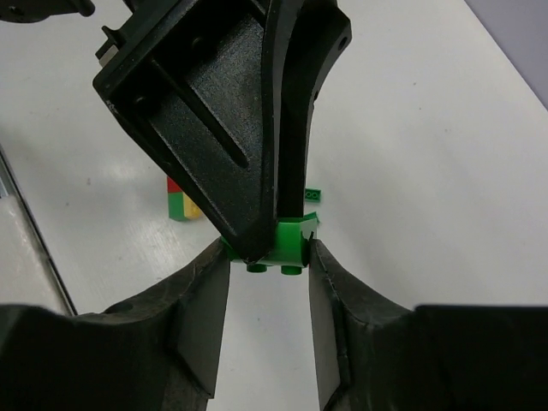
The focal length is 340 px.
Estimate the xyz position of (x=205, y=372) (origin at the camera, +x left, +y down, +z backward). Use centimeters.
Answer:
(2.2, 4.9, -9.7)

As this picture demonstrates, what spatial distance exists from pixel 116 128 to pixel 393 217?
0.40 m

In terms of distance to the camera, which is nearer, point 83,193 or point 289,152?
point 289,152

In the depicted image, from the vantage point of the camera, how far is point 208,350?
3.98 inches

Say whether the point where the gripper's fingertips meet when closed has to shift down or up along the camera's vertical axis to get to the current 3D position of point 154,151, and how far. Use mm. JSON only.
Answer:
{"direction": "up", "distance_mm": 38}

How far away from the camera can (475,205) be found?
1.488ft

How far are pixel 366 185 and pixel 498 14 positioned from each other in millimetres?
315

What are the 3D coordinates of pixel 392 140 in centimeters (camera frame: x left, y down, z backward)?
(-15.6, -8.8, -46.8)

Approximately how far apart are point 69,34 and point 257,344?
1.696 ft

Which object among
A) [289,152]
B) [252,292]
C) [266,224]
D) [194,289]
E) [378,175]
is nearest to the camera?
[194,289]

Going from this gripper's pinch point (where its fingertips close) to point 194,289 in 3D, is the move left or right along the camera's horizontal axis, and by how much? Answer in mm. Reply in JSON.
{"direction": "left", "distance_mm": 17}

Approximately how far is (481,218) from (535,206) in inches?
3.11

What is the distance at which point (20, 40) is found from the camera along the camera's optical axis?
489 mm

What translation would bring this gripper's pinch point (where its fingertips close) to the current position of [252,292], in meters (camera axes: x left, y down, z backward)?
(0.031, 0.095, -0.280)

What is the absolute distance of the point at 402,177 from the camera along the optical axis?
45.9cm

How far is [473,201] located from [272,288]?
0.30 meters

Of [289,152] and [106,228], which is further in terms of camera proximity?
[106,228]

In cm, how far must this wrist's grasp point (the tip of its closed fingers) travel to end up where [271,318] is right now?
30.3

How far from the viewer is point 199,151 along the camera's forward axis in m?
0.12

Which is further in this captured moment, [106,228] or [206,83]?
[106,228]

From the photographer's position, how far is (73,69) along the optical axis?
1.581 ft

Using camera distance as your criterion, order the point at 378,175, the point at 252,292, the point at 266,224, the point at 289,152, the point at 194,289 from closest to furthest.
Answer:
the point at 194,289
the point at 266,224
the point at 289,152
the point at 252,292
the point at 378,175

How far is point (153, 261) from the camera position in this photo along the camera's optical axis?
1.427 ft

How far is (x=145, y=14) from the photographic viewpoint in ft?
0.41

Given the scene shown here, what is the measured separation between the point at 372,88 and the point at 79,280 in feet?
1.56

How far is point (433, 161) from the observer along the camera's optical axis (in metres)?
0.46

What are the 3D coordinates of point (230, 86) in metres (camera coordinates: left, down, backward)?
(0.018, -0.042, -0.121)
